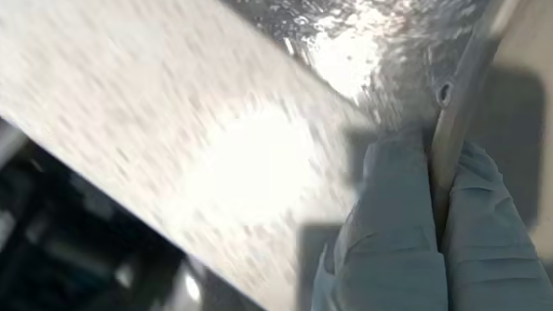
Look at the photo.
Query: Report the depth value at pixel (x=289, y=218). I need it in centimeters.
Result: 24.5 centimeters.
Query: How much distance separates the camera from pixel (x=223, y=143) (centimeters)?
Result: I'd estimate 24.6 centimeters.
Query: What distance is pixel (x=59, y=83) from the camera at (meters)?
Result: I'd say 0.253 meters.
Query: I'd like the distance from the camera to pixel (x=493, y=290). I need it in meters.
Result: Around 0.079 meters.
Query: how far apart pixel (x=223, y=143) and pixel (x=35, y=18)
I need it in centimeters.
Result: Close to 9.4 centimeters.
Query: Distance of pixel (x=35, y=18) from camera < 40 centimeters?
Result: Yes.
